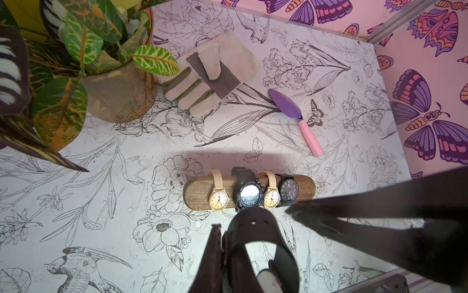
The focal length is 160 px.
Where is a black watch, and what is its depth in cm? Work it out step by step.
Position in the image: (247, 188)
Opposite edges: (234, 189), (260, 185)
Span in pixels = √((260 − 234)² + (189 − 185)²) = 26 px
Actual span ≈ 4.4 cm
Distance = focal length × actual span ÷ span in pixels = 160 × 4.4 ÷ 26 = 27.1 cm
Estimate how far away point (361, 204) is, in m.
0.08
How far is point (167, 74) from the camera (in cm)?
17.1
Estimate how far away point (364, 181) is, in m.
0.49
